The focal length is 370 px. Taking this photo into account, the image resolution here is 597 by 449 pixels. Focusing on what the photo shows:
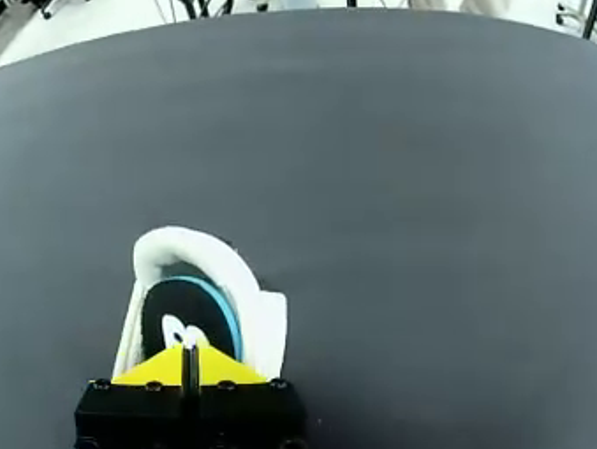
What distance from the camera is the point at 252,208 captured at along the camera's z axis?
31.0cm

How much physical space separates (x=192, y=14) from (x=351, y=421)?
1368mm

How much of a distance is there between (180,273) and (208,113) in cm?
24.3

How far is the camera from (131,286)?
0.278 meters

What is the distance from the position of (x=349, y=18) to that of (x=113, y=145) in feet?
1.129

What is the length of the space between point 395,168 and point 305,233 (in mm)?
103

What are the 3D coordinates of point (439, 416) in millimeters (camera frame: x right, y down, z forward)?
(108, 132, 226)

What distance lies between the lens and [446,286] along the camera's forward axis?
0.271 metres

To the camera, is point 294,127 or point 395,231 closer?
point 395,231

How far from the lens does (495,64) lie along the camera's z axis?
0.393 metres

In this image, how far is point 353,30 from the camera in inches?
16.79

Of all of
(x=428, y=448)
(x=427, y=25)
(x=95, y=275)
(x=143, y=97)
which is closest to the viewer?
(x=428, y=448)

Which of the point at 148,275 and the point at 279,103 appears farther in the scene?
the point at 279,103

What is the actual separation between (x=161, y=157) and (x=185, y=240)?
0.209 meters

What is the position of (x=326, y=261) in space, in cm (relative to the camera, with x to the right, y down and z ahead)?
(2.2, 2.8, 28.5)

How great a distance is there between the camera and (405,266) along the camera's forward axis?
280mm

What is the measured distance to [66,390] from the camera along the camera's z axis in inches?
9.15

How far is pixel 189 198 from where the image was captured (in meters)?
0.317

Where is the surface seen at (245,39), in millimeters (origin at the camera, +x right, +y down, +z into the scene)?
(-57, -234, 429)

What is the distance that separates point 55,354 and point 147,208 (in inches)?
6.11

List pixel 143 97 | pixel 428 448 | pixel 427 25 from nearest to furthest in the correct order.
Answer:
1. pixel 428 448
2. pixel 143 97
3. pixel 427 25

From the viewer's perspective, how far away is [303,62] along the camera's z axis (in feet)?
1.309
